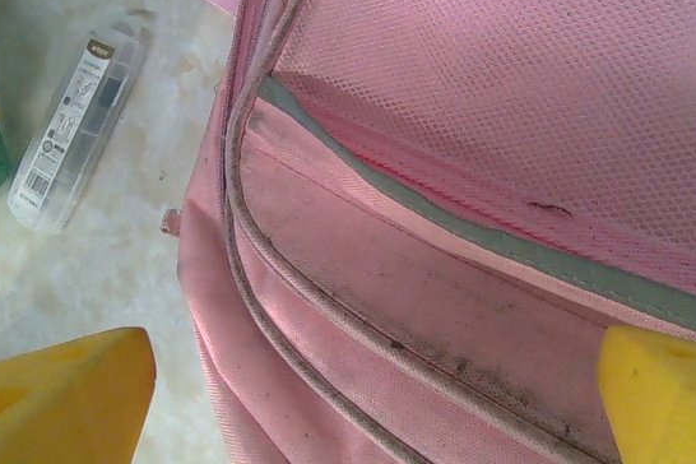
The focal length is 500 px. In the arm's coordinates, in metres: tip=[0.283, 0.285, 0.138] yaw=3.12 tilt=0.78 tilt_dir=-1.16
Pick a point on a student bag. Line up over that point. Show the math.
Student bag: pixel (386, 274)
Going straight down, the gripper lands at: (444, 332)
Error right in the image ≈ -0.017 m
Error up in the image ≈ 0.016 m
Image right, in the arm's axes = (cos(yaw), sin(yaw)) = (cos(3.12), sin(3.12)) = (-1.000, 0.022)
Image up, in the arm's axes = (-sin(yaw), cos(yaw)) = (-0.022, -1.000)
Move = error right × image right + error up × image up = -0.017 × (-1.000, 0.022) + 0.016 × (-0.022, -1.000) = (0.017, -0.016) m
New position = tip + move = (0.283, 0.285) + (0.017, -0.016) = (0.300, 0.269) m
Distance to move = √(0.017² + (-0.016)²) = 0.023 m
Already lined up (within 0.02 m)? 0.023 ≥ 0.02, so no
